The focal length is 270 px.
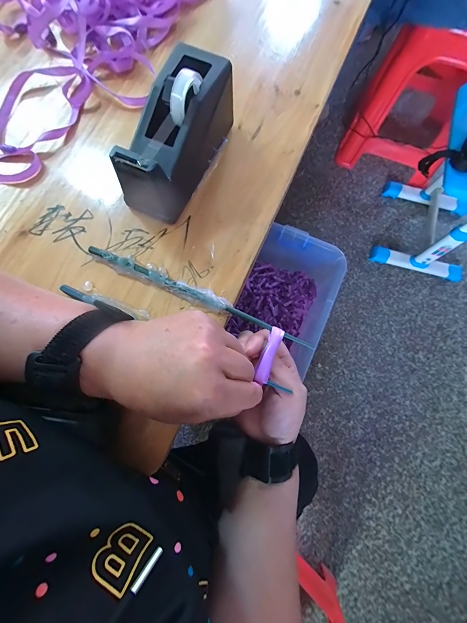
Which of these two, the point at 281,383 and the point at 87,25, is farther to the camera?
the point at 87,25

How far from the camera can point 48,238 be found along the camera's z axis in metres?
0.279

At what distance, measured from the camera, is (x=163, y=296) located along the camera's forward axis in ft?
0.876

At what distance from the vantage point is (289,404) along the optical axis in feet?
0.796

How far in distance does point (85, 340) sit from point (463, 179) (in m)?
0.891

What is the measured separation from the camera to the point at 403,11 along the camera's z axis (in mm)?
733

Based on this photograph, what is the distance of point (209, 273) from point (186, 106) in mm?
150

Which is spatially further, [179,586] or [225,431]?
[225,431]

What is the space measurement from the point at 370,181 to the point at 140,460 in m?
1.303

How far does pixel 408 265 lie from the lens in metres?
1.006

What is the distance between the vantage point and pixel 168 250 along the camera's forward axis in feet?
0.913

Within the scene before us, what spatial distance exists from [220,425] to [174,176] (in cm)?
24.1

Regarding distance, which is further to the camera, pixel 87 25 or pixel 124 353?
pixel 87 25

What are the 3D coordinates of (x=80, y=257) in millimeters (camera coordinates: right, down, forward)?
(-156, -55, 274)

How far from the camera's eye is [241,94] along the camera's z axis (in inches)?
12.78

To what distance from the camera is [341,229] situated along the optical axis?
1072 mm

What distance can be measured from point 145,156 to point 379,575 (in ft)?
3.903

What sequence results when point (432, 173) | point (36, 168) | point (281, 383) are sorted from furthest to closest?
point (432, 173) → point (36, 168) → point (281, 383)

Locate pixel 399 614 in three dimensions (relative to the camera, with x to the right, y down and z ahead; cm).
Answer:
(48.2, 87.9, 77.6)

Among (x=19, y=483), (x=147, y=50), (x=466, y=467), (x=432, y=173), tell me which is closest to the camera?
(x=19, y=483)

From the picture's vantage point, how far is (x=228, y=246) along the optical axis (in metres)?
0.280

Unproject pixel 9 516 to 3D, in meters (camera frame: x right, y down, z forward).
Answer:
(-0.124, 0.113, 0.148)

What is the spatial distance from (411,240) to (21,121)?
3.992 ft
